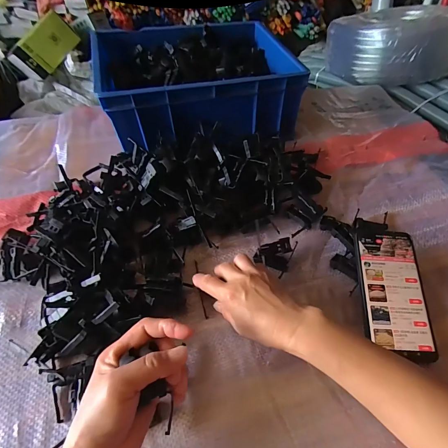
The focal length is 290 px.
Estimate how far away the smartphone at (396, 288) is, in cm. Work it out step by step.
Edge pixels: (387, 229), (417, 362)
Actual span across the line of sight: about 16.8 cm
Apparent span = sqrt((417 - 387)^2 + (362 - 229)^2) = 136 px
Depth = focal length * actual span / apparent span = 290 * 16.8 / 136 = 35.8 cm
